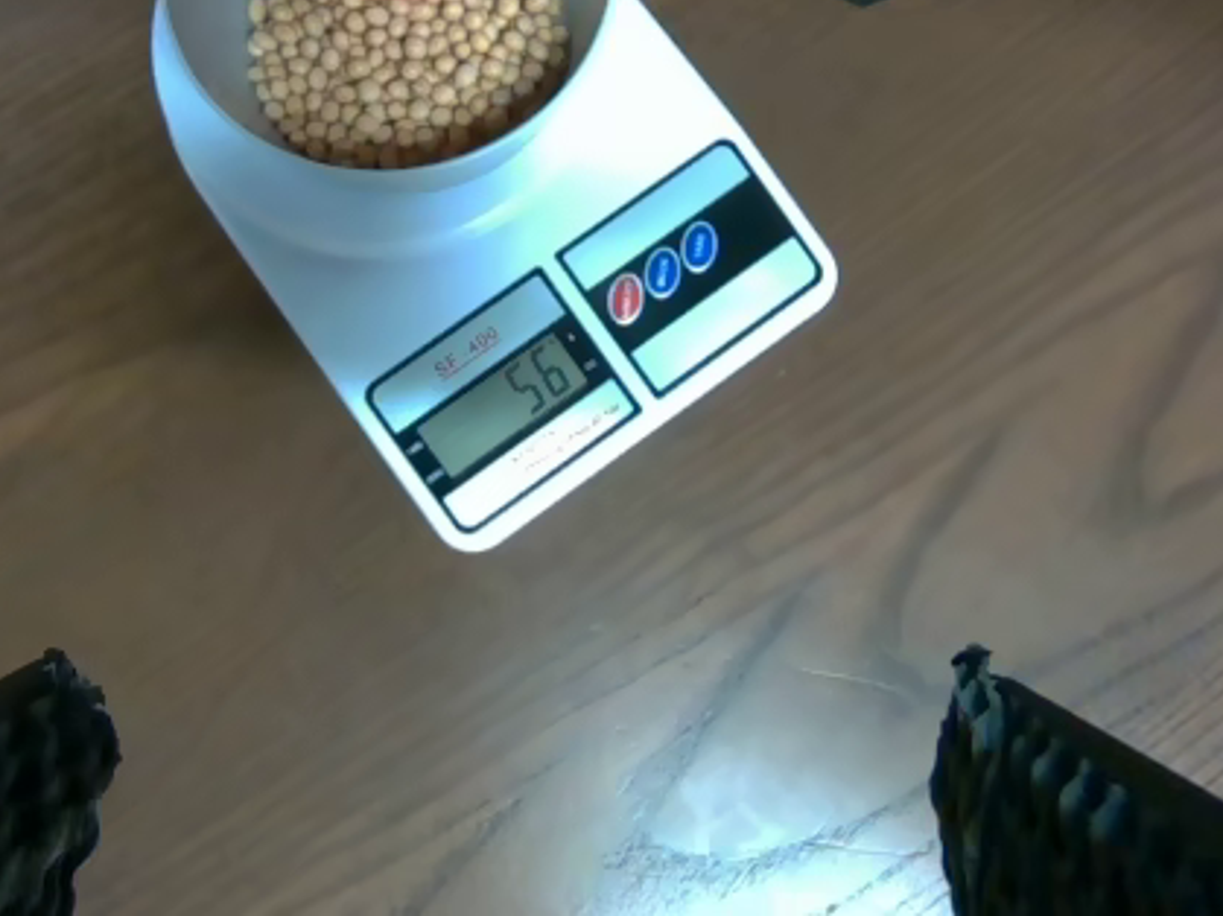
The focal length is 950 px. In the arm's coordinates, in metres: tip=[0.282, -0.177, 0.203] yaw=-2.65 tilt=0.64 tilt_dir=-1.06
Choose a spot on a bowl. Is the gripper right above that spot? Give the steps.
Bowl: at (211, 115)
Going straight down, the gripper lands at: (534, 616)
Error right in the image ≈ -0.088 m
Error up in the image ≈ 0.134 m
Image right, in the arm's axes = (cos(yaw), sin(yaw)) = (cos(-2.65), sin(-2.65)) = (-0.882, -0.472)
Image up, in the arm's axes = (-sin(yaw), cos(yaw)) = (0.472, -0.882)
Move = error right × image right + error up × image up = -0.088 × (-0.882, -0.472) + 0.134 × (0.472, -0.882) = (0.141, -0.077) m
New position = tip + move = (0.282, -0.177) + (0.141, -0.077) = (0.423, -0.254) m
Length of the move = √(0.141² + (-0.077)²) = 0.161 m
Lined up (within 0.02 m)? 0.161 ≥ 0.02, so no
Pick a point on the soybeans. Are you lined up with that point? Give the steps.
Soybeans: at (401, 45)
Going straight down, the gripper lands at: (534, 616)
Error right in the image ≈ -0.041 m
Error up in the image ≈ 0.165 m
Image right, in the arm's axes = (cos(yaw), sin(yaw)) = (cos(-2.65), sin(-2.65)) = (-0.882, -0.472)
Image up, in the arm's axes = (-sin(yaw), cos(yaw)) = (0.472, -0.882)
Move = error right × image right + error up × image up = -0.041 × (-0.882, -0.472) + 0.165 × (0.472, -0.882) = (0.114, -0.126) m
New position = tip + move = (0.282, -0.177) + (0.114, -0.126) = (0.396, -0.303) m
Length of the move = √(0.114² + (-0.126)²) = 0.170 m
Lined up (within 0.02 m)? 0.170 ≥ 0.02, so no
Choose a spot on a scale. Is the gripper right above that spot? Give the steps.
Scale: at (739, 275)
Going straight down, the gripper lands at: (534, 616)
Error right in the image ≈ 0.063 m
Error up in the image ≈ 0.107 m
Image right, in the arm's axes = (cos(yaw), sin(yaw)) = (cos(-2.65), sin(-2.65)) = (-0.882, -0.472)
Image up, in the arm's axes = (-sin(yaw), cos(yaw)) = (0.472, -0.882)
Move = error right × image right + error up × image up = 0.063 × (-0.882, -0.472) + 0.107 × (0.472, -0.882) = (-0.005, -0.124) m
New position = tip + move = (0.282, -0.177) + (-0.005, -0.124) = (0.277, -0.301) m
Length of the move = √((-0.005)² + (-0.124)²) = 0.124 m
Lined up (within 0.02 m)? 0.124 ≥ 0.02, so no
